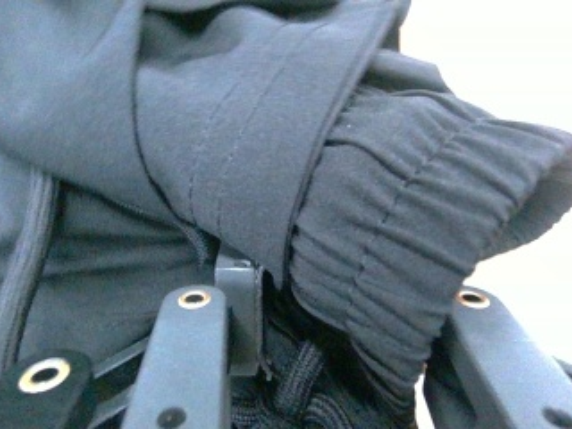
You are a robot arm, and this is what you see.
Input: how far away is the ribbed elastic cuff @ column 419, row 206 from the camera in this shot
Reply in plain English.
Output: It's about 7 centimeters away.
Input: Is it the point at column 109, row 412 or the point at column 22, row 47 that's closer to the camera? Reply in plain English.
Output: The point at column 109, row 412, by the look of it.
Input: What depth would a depth sensor at the camera report for the point at column 159, row 272? Reply in plain English.
Output: Its depth is about 15 centimeters.
